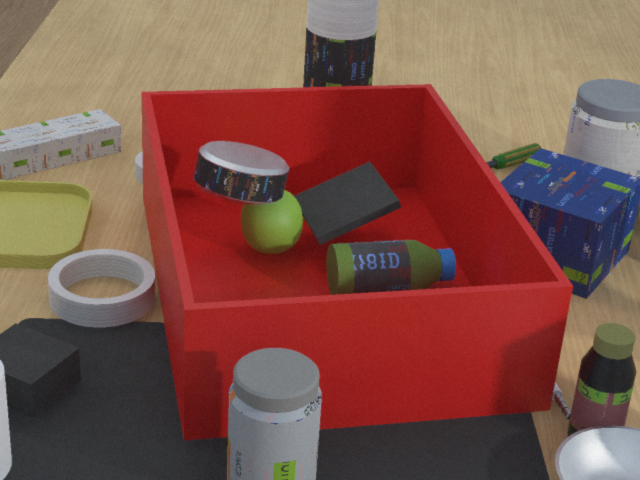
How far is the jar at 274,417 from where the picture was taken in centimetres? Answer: 85
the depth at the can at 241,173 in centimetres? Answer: 112
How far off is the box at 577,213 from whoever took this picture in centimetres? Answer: 115
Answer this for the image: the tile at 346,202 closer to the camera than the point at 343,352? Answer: no
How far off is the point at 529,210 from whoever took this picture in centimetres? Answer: 118
